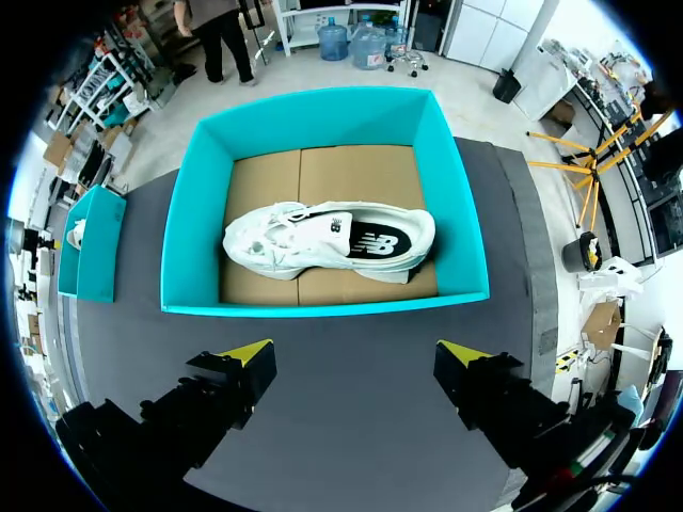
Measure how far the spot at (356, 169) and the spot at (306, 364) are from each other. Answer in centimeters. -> 33.0 cm
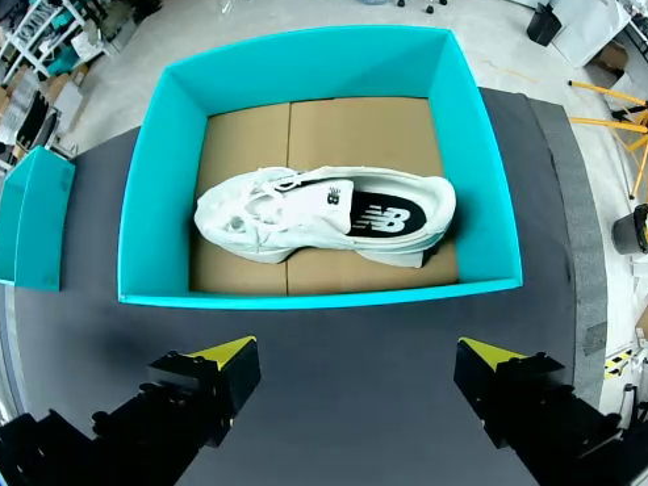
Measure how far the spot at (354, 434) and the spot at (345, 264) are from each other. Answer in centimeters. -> 22.5 cm
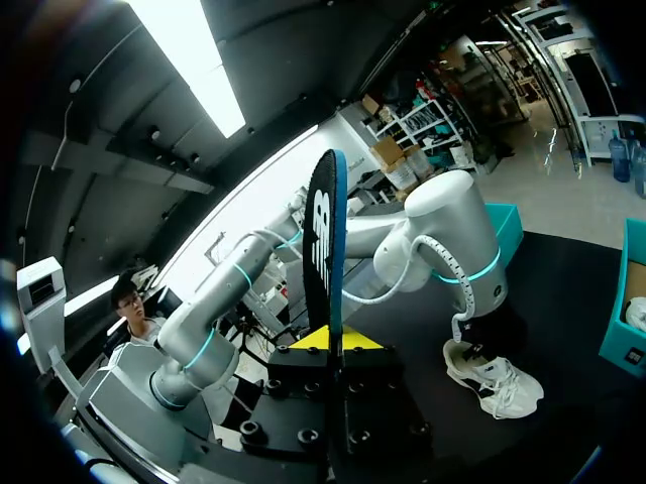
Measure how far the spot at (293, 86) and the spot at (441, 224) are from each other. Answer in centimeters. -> 458.6 cm
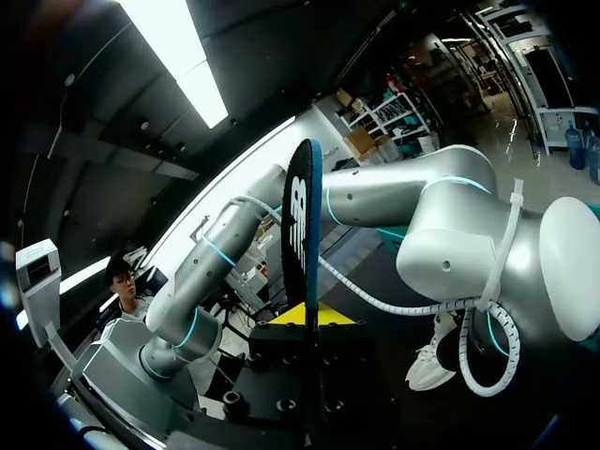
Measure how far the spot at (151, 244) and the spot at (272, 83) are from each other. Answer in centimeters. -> 514.2 cm
